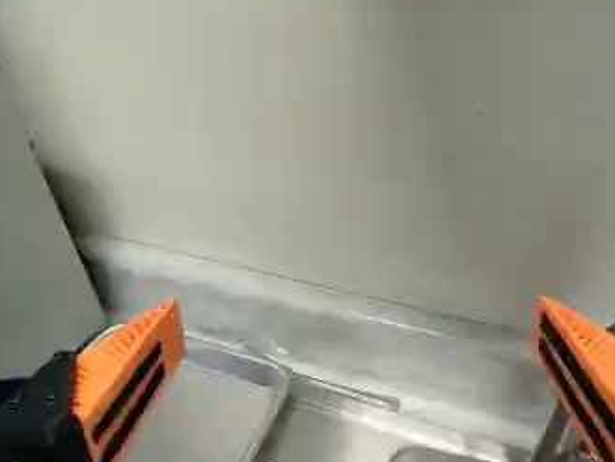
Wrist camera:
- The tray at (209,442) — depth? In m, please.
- About 0.445 m from the camera.
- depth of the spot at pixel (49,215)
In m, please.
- About 0.448 m.
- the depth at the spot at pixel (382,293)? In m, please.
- Around 0.443 m.
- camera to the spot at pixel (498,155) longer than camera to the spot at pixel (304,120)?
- No.
